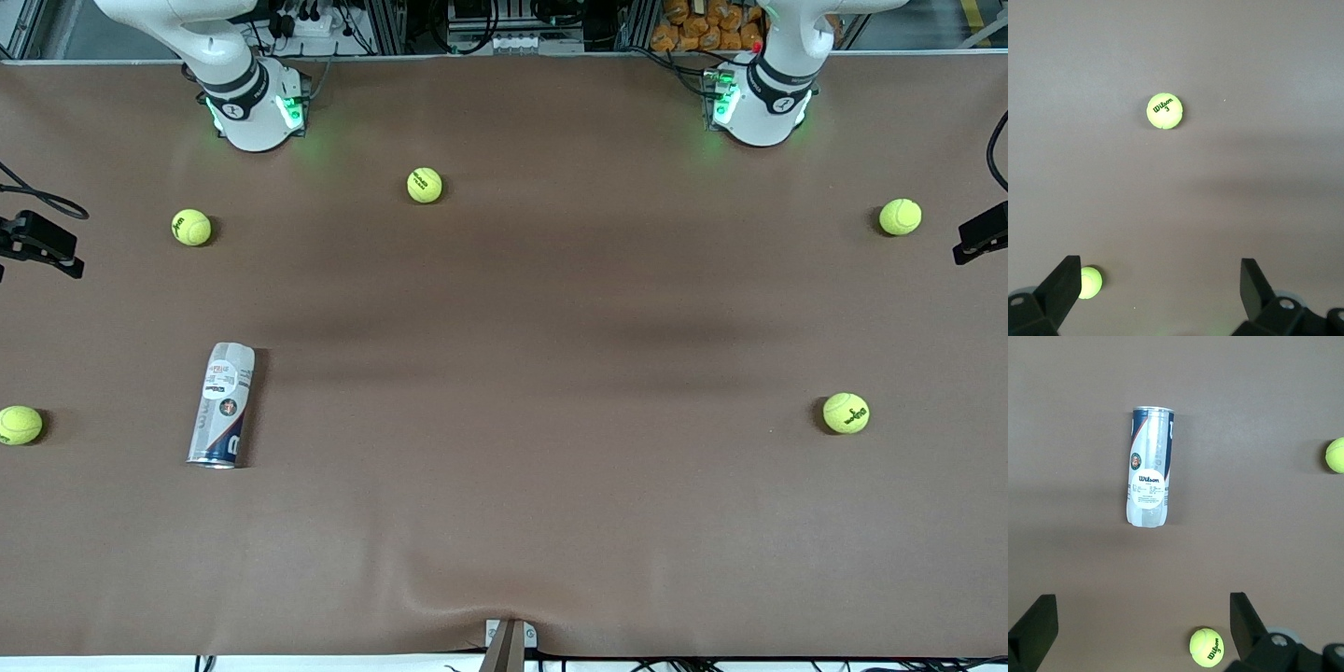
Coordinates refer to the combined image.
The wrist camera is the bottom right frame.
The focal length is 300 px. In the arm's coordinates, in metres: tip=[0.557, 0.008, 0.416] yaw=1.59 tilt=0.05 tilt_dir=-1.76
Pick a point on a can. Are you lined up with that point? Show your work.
Can: at (1150, 465)
Where the gripper would land: (1165, 502)
Offset right in the picture ≈ -0.025 m
Offset up in the picture ≈ 0.066 m
Picture right, in the arm's axes = (cos(yaw), sin(yaw)) = (cos(1.59), sin(1.59)) = (-0.019, 1.000)
Picture up, in the arm's axes = (-sin(yaw), cos(yaw)) = (-1.000, -0.019)
Move = offset right × picture right + offset up × picture up = -0.025 × (-0.019, 1.000) + 0.066 × (-1.000, -0.019) = (-0.066, -0.026) m
New position = tip + move = (0.557, 0.008) + (-0.066, -0.026) = (0.491, -0.018) m
Distance to move = √((-0.066)² + (-0.026)²) = 0.071 m
Lined up (within 0.02 m)? 0.071 ≥ 0.02, so no
